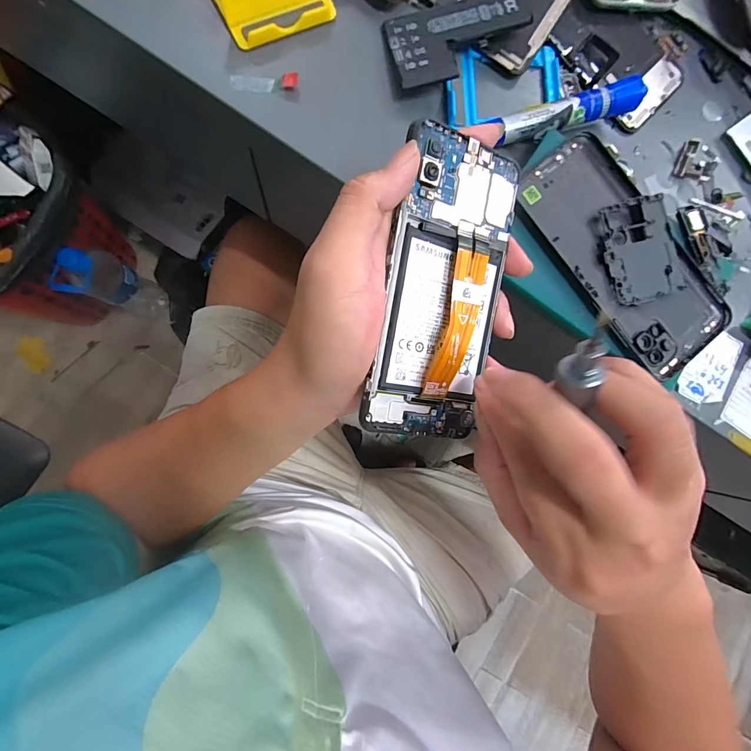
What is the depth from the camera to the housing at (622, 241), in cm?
25.6
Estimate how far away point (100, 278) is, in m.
0.726
